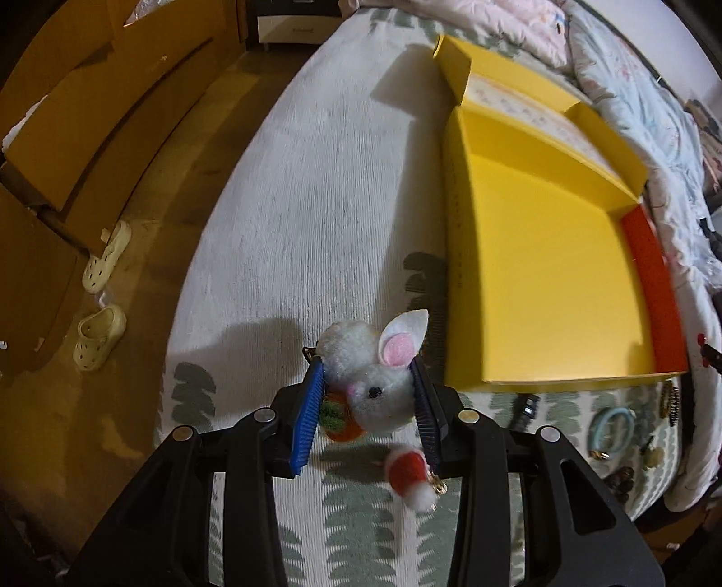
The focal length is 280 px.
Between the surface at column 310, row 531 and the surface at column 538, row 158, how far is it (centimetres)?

Approximately 41.4 cm

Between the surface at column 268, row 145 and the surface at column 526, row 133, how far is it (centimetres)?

Approximately 27.9 cm

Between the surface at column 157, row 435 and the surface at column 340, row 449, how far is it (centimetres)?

Approximately 15.9 cm

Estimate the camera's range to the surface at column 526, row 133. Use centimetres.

Approximately 23.0 cm

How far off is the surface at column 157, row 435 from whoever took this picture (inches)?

Approximately 6.5 in

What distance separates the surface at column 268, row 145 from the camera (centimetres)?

Approximately 24.9 cm

